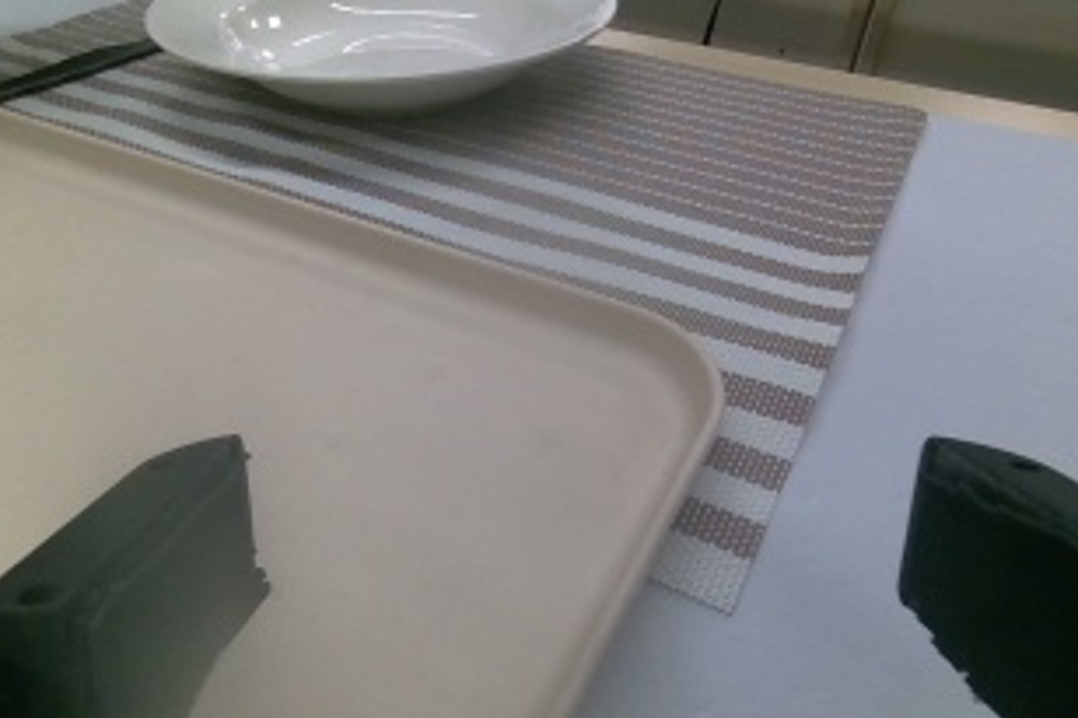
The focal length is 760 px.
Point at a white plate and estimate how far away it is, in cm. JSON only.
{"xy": [369, 43], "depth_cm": 38.8}
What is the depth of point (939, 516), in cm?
8.5
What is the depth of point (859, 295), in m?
0.236
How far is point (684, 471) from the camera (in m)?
0.170
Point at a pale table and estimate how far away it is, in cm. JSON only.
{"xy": [1027, 316], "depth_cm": 22.9}
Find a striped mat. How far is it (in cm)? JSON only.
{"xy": [747, 194], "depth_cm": 27.9}
